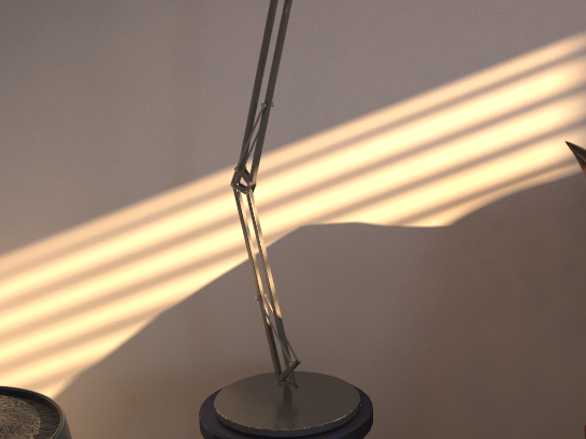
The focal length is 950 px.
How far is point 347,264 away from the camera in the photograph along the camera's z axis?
2.03 m

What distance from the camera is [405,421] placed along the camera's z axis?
2090 mm

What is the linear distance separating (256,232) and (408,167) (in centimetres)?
37

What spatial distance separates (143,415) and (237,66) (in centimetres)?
82

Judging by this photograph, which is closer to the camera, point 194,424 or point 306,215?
point 306,215

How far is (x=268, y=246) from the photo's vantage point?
80.5 inches

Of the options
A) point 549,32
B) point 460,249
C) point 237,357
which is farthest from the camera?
point 237,357

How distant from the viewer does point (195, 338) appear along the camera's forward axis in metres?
2.12

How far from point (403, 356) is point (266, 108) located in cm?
67

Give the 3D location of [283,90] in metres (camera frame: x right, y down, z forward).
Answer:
(-0.02, -0.26, 1.97)

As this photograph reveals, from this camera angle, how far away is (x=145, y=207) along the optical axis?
2.07m

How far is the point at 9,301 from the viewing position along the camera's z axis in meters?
2.16

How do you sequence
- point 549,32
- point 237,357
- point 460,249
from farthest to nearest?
point 237,357 → point 460,249 → point 549,32

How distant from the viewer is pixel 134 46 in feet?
6.54

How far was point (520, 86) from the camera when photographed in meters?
1.89

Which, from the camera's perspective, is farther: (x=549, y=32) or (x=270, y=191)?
(x=270, y=191)

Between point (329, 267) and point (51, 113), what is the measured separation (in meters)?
0.67

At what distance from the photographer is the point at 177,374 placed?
7.04 feet

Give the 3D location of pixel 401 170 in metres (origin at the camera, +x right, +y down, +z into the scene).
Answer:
(0.23, -0.10, 1.97)

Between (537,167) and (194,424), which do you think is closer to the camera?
(537,167)

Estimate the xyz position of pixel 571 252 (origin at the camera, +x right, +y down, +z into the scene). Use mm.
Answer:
(580, 69, 1953)

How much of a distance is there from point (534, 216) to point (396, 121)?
35cm

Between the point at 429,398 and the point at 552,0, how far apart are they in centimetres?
88
